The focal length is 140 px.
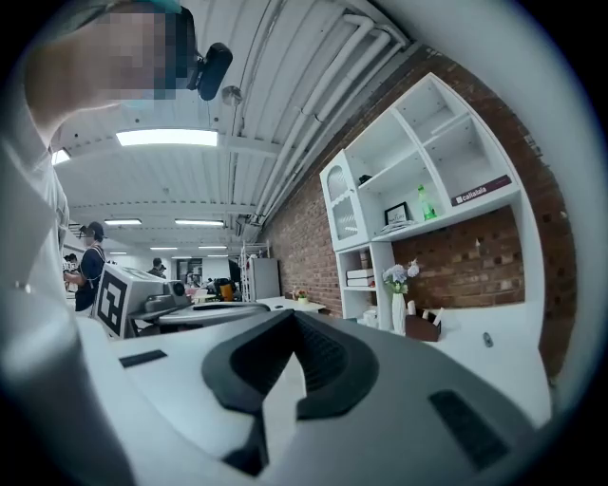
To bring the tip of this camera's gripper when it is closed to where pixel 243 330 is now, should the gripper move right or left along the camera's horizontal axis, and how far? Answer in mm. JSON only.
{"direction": "left", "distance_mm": 22}

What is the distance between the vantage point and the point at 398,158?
2.423 ft

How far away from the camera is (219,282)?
371.7cm

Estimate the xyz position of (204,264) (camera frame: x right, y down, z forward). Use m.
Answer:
(-2.595, 0.647, 3.715)

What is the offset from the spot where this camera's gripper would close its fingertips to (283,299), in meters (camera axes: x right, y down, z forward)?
(-0.178, 0.860, 2.070)

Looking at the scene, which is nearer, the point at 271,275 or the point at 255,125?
the point at 255,125

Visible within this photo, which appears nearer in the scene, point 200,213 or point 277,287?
point 277,287

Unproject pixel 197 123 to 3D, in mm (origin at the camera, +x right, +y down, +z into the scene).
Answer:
(-1163, -1403, 1213)

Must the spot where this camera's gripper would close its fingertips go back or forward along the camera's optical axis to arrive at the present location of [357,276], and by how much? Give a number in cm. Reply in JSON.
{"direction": "forward", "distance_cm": 73.8}

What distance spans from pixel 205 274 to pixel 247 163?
321.7cm

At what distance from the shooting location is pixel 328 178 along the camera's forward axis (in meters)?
1.027

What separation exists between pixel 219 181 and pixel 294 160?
1.587m

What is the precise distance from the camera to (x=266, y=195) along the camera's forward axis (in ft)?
7.853

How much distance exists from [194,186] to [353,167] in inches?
112.67

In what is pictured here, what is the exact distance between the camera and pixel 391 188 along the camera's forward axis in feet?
2.543

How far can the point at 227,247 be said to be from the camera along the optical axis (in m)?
3.954

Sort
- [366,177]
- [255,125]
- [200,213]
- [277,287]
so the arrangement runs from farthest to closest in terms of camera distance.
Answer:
1. [200,213]
2. [277,287]
3. [255,125]
4. [366,177]

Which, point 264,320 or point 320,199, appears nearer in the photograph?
point 264,320

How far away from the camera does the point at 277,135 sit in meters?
1.684

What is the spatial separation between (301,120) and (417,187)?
3.854 ft

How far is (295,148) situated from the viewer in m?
1.781

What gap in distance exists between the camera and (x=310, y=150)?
1549 mm

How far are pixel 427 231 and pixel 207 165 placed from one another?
2771mm

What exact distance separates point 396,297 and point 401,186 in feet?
2.144

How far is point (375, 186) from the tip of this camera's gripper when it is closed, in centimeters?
89.8

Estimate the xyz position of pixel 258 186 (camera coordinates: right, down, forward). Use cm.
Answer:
(-73.5, -112.2, 275.9)

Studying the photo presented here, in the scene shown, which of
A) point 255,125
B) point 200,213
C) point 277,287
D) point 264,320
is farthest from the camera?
point 200,213
